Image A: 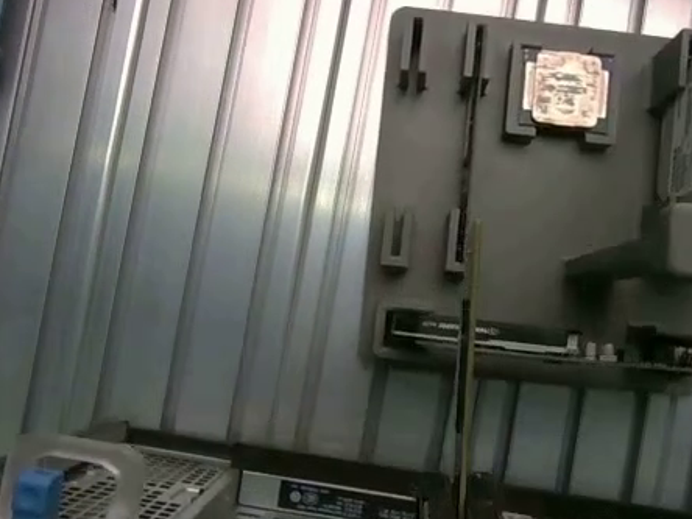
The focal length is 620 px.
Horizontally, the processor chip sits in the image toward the right.
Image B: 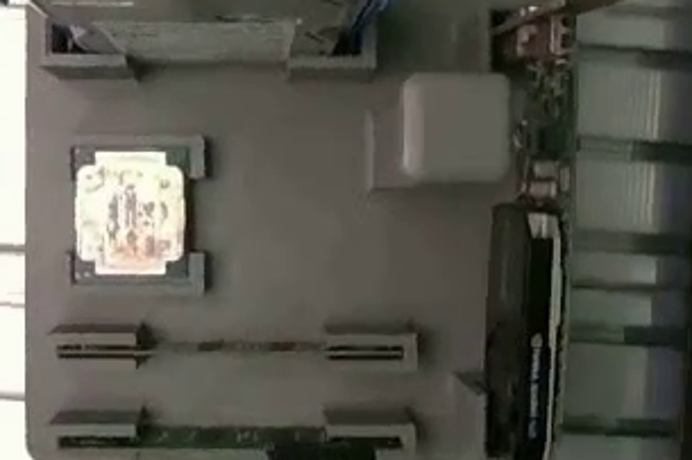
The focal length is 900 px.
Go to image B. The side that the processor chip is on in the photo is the left.
